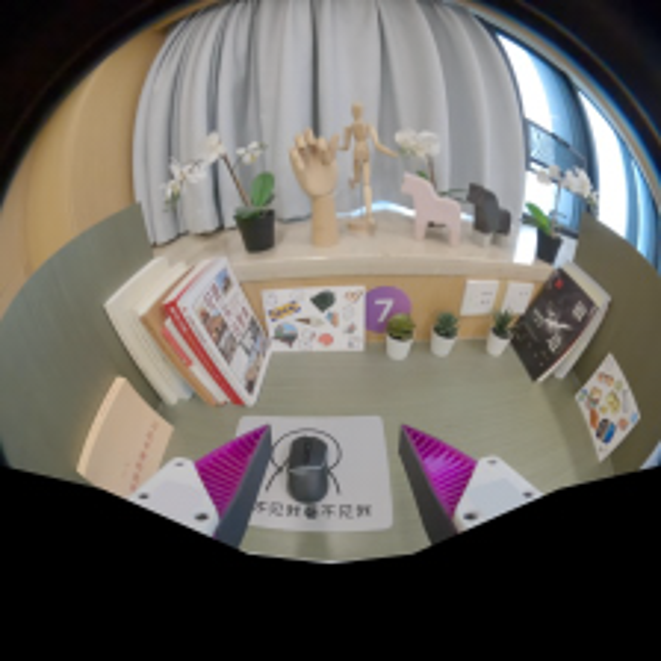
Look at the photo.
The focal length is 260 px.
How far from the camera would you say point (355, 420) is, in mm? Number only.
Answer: 424
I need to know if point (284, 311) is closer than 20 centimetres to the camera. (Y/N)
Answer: N.
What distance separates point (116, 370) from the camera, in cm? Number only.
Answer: 32.8
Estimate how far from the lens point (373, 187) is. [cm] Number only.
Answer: 75.4
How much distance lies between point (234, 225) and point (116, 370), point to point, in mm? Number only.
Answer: 553
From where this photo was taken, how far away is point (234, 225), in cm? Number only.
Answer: 71.1
